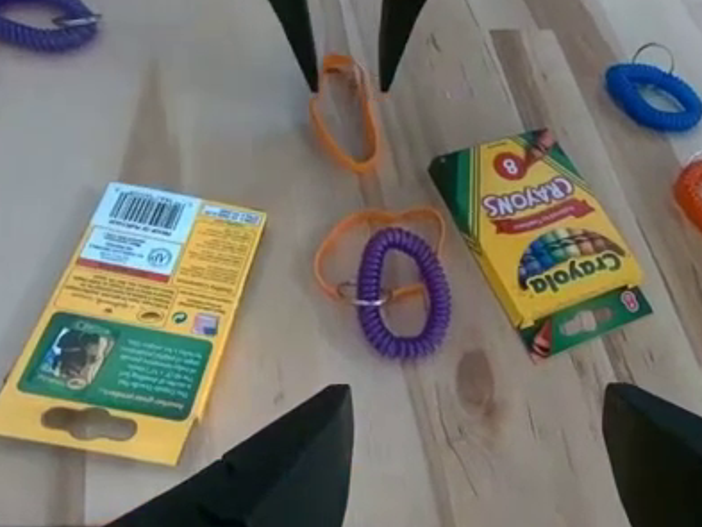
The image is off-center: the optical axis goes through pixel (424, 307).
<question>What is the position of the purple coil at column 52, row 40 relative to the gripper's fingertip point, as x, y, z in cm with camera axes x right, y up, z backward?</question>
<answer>(-20.5, 15.0, -18.0)</answer>
